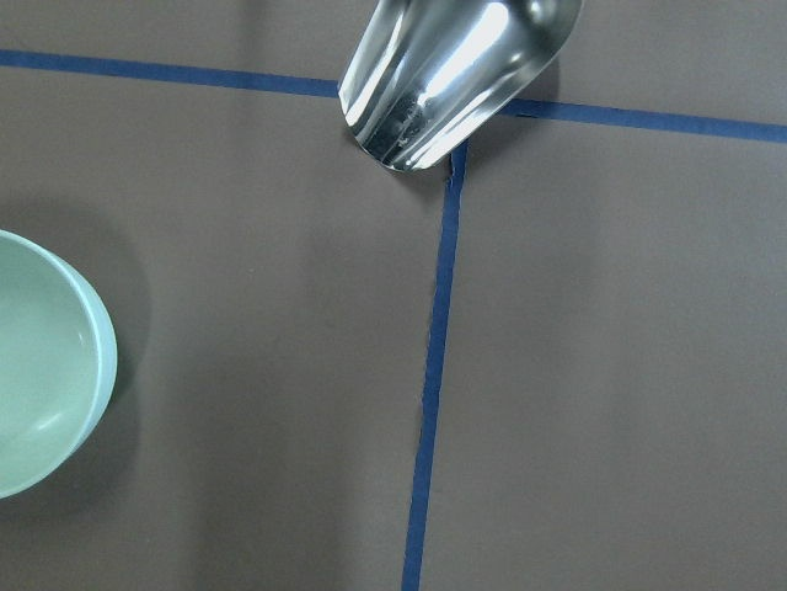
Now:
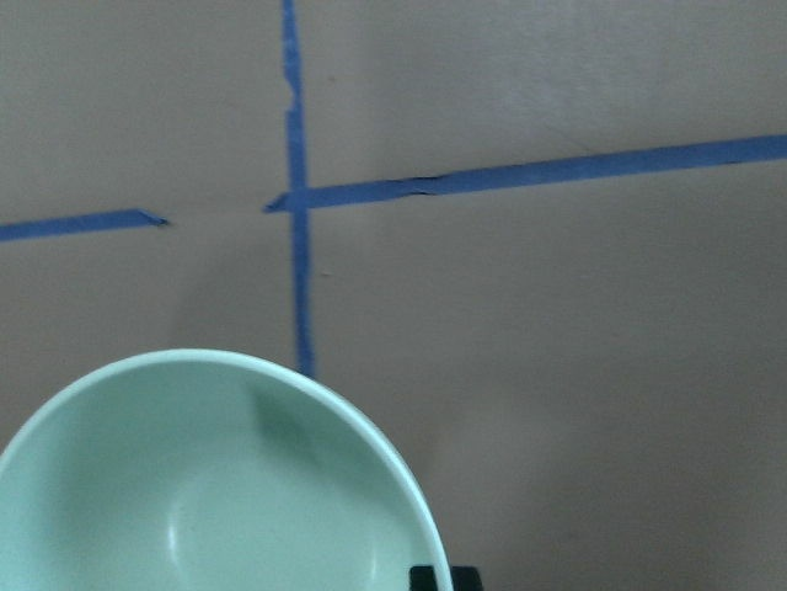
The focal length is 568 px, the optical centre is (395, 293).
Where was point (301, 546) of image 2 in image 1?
out of view
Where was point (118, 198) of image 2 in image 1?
out of view
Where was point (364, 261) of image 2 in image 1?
out of view
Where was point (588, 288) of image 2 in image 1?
[4, 143]
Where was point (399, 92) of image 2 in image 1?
out of view
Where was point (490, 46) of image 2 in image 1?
out of view
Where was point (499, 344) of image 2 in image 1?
out of view
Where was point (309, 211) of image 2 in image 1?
out of view
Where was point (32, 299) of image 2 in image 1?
out of view
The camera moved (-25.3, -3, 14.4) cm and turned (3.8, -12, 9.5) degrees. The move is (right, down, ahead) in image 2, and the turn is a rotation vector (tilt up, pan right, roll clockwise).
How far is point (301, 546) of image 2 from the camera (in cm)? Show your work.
Match in image 1: out of view, so can't triangulate
Estimated depth ≈ 18.2 cm
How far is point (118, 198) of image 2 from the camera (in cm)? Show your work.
Match in image 1: out of view, so can't triangulate
Estimated depth ≈ 30.5 cm
